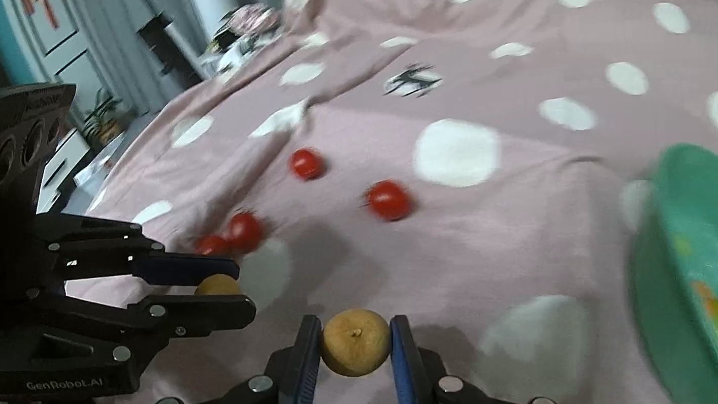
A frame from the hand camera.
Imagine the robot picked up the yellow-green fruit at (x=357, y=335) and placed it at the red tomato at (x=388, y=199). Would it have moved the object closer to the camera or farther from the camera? farther
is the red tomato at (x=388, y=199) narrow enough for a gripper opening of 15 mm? No
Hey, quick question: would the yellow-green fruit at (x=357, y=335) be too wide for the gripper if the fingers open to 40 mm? No
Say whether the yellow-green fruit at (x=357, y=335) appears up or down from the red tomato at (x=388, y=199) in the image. down
